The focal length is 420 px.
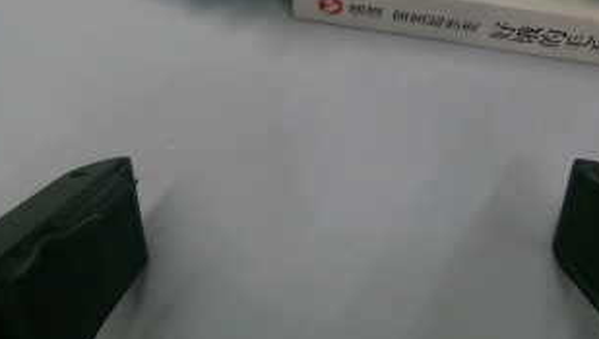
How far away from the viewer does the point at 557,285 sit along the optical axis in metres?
0.090

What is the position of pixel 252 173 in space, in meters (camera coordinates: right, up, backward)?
(-0.011, -0.001, -0.104)

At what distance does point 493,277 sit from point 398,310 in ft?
0.076

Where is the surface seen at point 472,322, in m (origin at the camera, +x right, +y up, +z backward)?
(0.037, -0.033, -0.088)

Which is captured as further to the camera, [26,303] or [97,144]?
[97,144]

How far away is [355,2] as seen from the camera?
4.45 inches

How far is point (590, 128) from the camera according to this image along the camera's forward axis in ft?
0.349

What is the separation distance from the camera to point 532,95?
0.111 m

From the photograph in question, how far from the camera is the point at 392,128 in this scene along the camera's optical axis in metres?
0.108

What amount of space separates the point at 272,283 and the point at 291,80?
0.054 m

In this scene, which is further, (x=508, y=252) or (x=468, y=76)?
(x=468, y=76)

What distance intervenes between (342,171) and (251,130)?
0.084 feet

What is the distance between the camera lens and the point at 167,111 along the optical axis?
0.368 feet

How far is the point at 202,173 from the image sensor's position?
105mm

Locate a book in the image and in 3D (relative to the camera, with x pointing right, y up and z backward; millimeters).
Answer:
(510, 22), at (55, 38, -107)

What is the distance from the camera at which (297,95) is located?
113mm

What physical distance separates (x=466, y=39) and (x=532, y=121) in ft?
0.094
